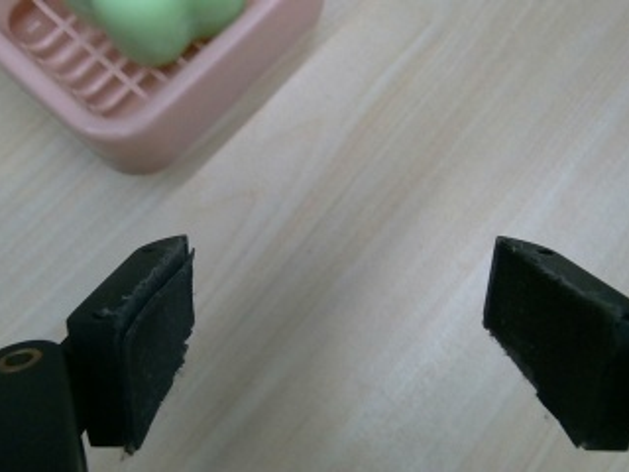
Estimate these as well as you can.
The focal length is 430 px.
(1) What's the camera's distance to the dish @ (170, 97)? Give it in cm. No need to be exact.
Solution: Around 14cm.
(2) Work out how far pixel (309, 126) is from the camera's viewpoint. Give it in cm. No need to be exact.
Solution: Roughly 18cm.
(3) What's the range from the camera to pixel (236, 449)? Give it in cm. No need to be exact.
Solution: Roughly 16cm from the viewpoint.
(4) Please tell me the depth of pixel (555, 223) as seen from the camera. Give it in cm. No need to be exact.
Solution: Its depth is about 18cm.
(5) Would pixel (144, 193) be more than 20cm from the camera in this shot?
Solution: Nope.
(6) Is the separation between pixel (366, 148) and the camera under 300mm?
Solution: Yep.
